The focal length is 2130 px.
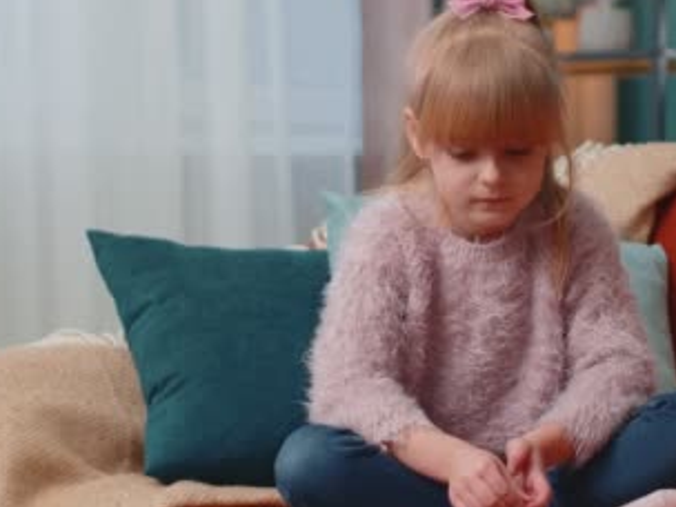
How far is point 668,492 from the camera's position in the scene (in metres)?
2.03

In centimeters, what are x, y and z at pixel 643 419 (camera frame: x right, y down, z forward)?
(30, 17, 212)

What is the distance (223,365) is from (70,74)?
1292 mm

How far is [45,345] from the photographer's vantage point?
8.69ft

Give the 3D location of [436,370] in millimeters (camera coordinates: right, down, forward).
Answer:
(102, 120, 2191)

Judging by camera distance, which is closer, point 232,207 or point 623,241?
point 623,241

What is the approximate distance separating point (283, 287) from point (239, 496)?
31cm

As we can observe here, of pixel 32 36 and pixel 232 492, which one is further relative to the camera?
pixel 32 36

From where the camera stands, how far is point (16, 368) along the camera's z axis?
256 cm

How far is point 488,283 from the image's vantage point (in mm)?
2192

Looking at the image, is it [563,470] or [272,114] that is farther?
[272,114]

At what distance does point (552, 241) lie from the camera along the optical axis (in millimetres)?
2223

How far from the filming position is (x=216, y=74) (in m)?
3.92

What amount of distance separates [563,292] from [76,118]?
1.64 metres

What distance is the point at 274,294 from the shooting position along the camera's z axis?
257cm

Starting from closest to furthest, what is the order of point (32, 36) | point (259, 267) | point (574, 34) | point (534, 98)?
point (534, 98) < point (259, 267) < point (32, 36) < point (574, 34)

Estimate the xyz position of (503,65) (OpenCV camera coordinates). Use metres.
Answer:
(0.17, -0.19, 2.12)

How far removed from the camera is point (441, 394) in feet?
7.18

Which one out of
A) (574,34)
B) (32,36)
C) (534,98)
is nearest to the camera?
(534,98)

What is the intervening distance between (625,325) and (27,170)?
1.65 metres

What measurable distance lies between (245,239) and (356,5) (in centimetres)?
56

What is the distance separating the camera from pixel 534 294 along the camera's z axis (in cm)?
221

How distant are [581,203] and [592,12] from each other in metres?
2.21
